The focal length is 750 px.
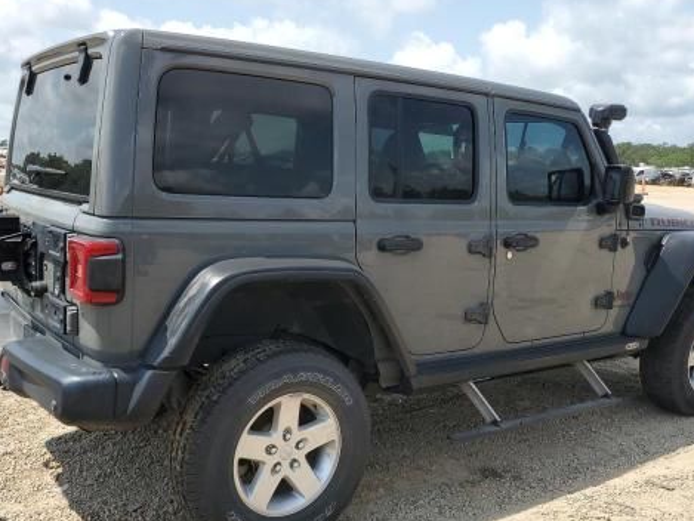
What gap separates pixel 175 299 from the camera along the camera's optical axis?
2.82m

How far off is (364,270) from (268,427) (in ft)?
2.61

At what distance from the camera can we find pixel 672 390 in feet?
15.4

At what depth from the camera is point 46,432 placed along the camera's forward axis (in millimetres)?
4055

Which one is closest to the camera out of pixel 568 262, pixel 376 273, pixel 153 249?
pixel 153 249

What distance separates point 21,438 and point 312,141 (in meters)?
2.31

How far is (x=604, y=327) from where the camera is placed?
4.48m

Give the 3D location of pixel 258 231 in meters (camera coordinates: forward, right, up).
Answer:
(2.99, -0.36, 0.12)

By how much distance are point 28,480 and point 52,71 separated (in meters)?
1.94

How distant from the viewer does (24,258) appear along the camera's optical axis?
333 centimetres

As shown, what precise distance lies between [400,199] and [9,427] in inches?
100.0

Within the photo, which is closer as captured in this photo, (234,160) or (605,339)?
(234,160)

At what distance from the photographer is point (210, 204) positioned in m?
2.90

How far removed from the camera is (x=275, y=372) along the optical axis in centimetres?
291

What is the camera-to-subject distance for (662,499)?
11.9 ft

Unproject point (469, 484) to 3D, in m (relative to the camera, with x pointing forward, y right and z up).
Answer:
(3.75, 0.62, -1.13)

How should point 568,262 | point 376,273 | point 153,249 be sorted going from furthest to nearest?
point 568,262 > point 376,273 > point 153,249

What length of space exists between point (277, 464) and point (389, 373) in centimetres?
75

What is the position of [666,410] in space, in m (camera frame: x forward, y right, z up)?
(4.88, 2.08, -0.98)

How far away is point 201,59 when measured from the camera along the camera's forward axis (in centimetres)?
289

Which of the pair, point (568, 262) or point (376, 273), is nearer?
point (376, 273)

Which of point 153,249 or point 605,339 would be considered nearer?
point 153,249

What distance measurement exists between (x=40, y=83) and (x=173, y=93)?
1181 mm
